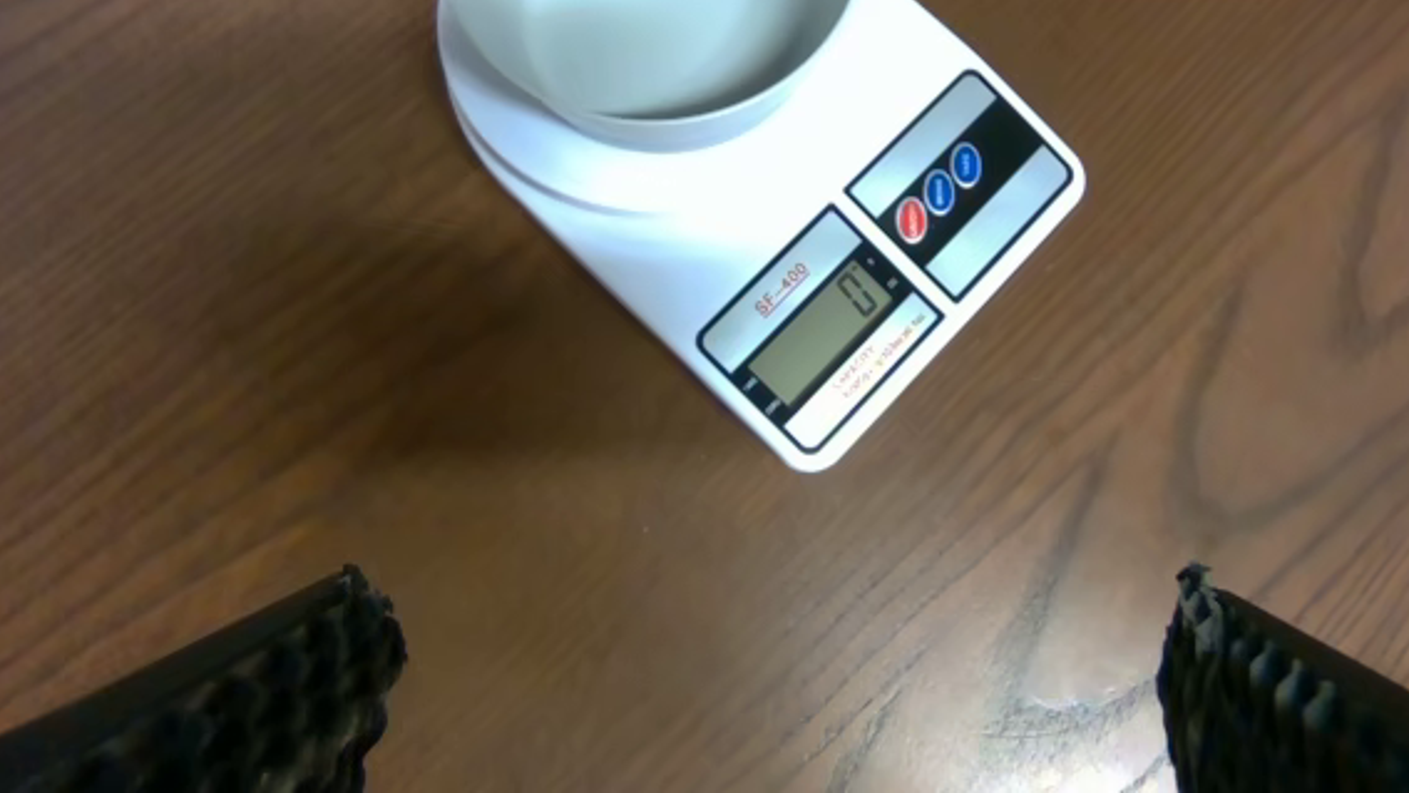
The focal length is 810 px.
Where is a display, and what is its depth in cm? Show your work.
Pixel: (848, 304)
Edges: (768, 388), (873, 279)
Span in pixels = sqrt((873 - 768)**2 + (388 - 279)**2) = 151 px
Physical span ~ 5.2 cm
Depth = focal length * physical span / span in pixels = 810 * 5.2 / 151 = 27.9 cm
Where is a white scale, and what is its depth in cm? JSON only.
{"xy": [806, 247], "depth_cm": 27.3}
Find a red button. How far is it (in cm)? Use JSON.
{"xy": [910, 212], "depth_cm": 28.0}
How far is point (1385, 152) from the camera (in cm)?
31.5
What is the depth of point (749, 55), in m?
0.263
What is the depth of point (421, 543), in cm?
26.9
